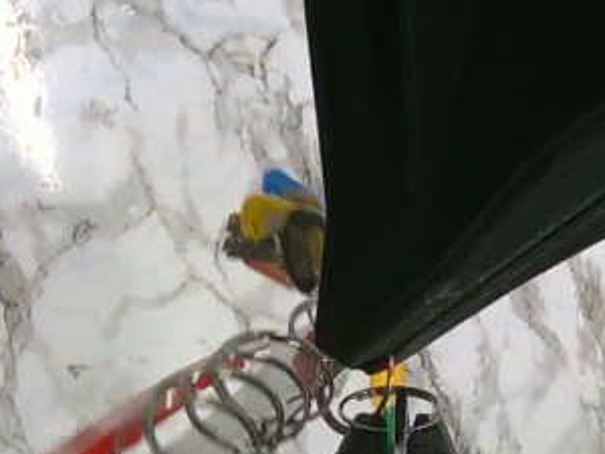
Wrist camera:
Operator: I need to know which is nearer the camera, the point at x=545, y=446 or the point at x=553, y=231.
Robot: The point at x=553, y=231
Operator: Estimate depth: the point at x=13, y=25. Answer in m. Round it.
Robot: Around 0.42 m
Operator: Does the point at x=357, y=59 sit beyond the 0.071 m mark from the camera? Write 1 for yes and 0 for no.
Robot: 1
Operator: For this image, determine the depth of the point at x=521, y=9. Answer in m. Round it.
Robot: Around 0.11 m
